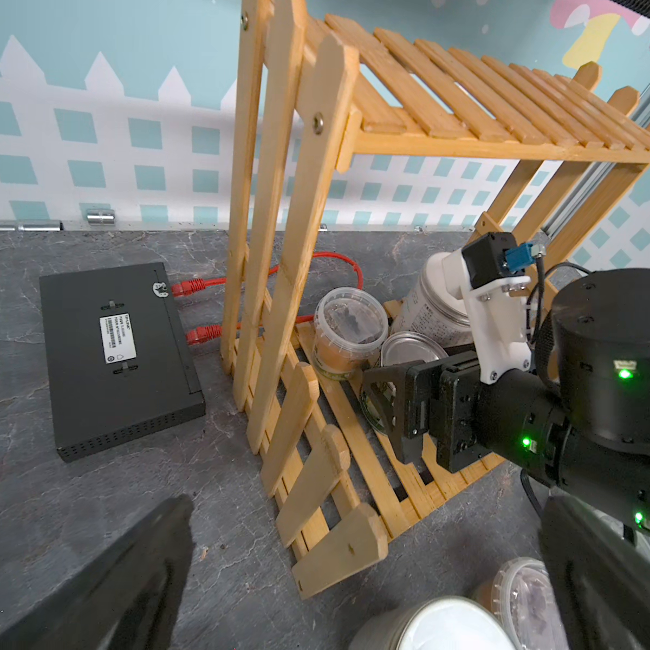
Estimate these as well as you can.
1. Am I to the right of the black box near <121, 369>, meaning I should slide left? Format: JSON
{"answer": true}
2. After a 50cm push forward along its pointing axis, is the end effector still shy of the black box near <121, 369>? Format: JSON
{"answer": false}
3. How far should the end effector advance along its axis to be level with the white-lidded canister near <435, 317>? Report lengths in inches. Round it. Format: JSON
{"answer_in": 10}
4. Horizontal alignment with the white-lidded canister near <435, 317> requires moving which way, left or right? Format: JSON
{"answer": "right"}
